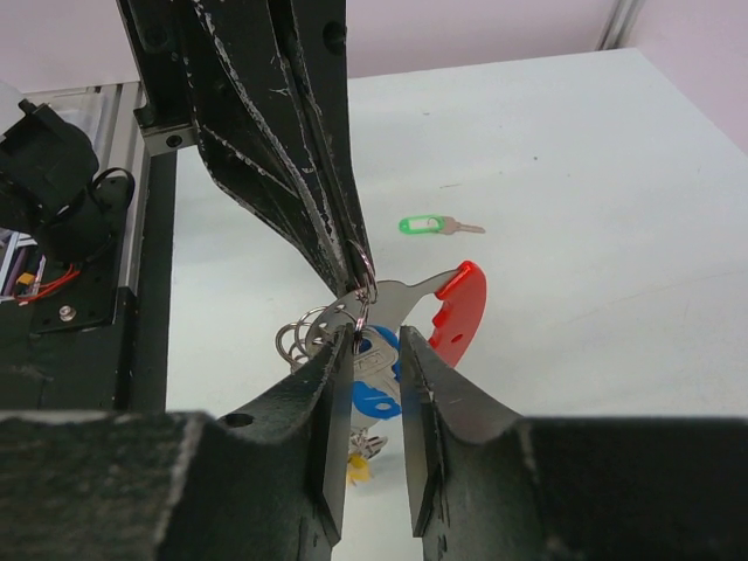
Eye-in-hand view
(1) Current distance from fingertips to the green key at (x=428, y=224)?
Solution: 362 mm.
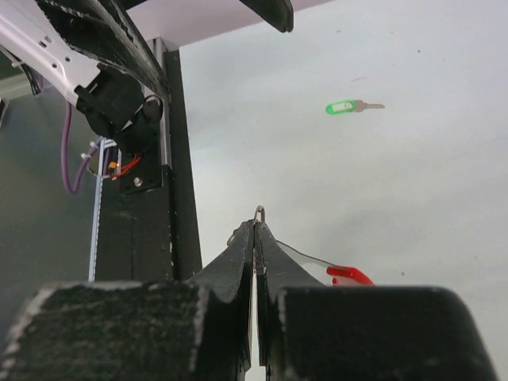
(2) Current distance from fingertips to the green key at (x=347, y=106)?
Solution: 430 mm.
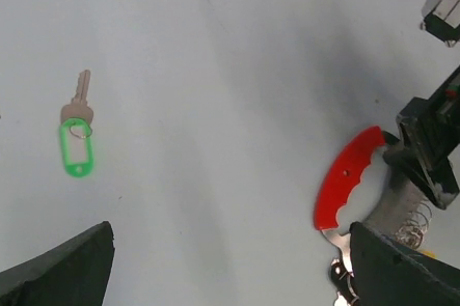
(3) Current distance from fingertips to the green key at (x=78, y=143)?
Solution: 229 mm.
